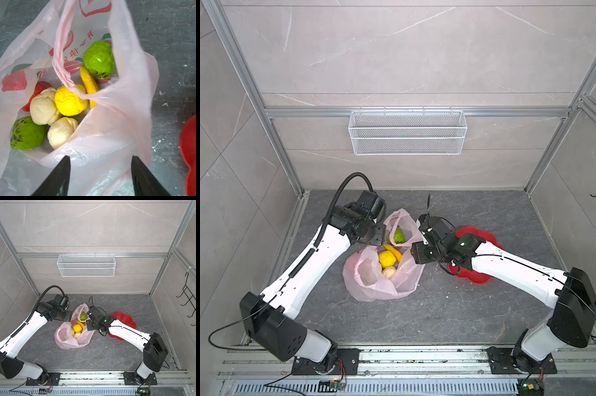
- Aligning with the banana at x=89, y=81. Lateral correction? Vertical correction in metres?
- 0.024 meters left / 0.009 meters up
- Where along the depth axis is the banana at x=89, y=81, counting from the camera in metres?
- 0.242 meters
